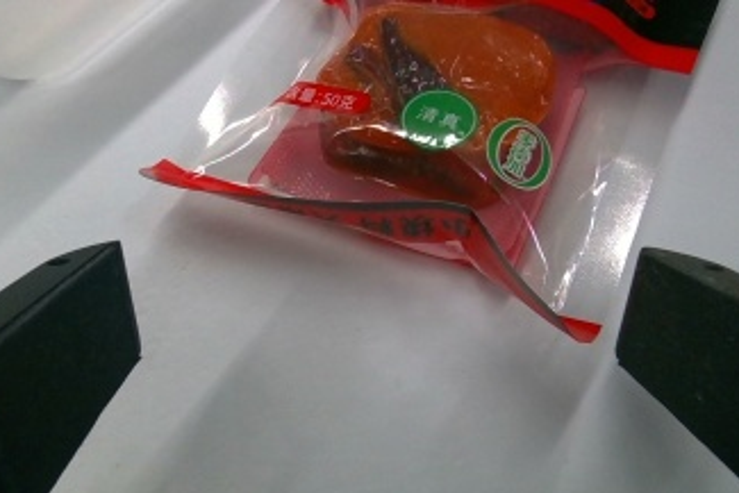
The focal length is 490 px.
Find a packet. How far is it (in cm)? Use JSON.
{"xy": [449, 126], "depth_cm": 11.1}
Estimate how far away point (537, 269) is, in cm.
11.7
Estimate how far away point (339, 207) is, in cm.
11.5
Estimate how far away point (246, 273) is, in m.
0.129
